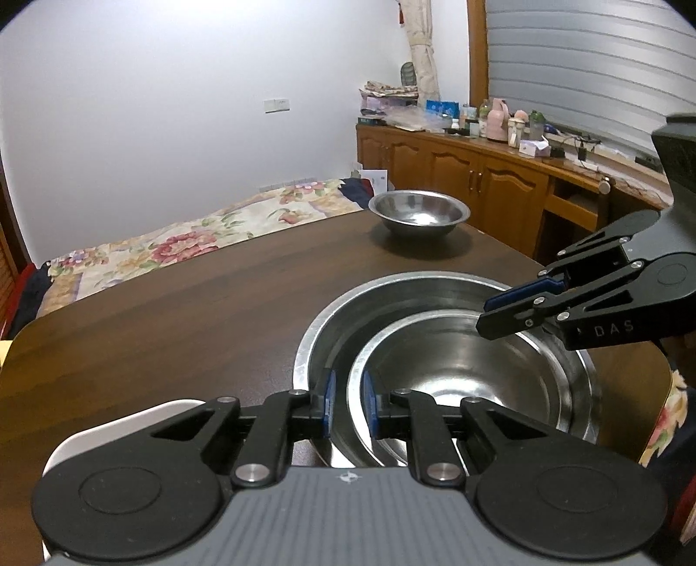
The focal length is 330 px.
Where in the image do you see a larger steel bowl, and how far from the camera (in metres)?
(348,322), 0.198 metres

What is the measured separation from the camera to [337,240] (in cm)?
42.2

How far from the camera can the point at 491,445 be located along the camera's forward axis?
0.07 meters

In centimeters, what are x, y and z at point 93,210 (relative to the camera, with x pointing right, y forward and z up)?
(-169.2, 154.9, 59.6)

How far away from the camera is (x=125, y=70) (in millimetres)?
1205

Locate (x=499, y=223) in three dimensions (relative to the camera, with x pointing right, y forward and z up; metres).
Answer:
(0.704, 1.391, 0.372)

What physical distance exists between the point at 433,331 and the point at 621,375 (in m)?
0.20

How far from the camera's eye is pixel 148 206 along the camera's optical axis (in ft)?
5.78

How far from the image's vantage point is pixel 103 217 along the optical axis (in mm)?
1614

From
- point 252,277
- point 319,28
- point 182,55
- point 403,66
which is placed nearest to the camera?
point 252,277

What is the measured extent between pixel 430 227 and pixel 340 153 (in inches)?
85.75

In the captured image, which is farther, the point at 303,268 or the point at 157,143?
the point at 157,143

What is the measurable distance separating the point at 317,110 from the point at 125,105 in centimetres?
133.8

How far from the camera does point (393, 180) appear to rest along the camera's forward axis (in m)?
2.06

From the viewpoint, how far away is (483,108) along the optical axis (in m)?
1.52

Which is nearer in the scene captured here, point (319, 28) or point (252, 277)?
point (252, 277)

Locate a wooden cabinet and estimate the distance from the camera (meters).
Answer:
(483,185), 1.394 meters

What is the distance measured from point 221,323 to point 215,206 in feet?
6.67

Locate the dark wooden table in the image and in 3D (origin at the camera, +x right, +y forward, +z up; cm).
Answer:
(174, 314), at (-18.6, 30.4, -1.3)

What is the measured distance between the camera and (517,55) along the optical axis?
128.6 cm
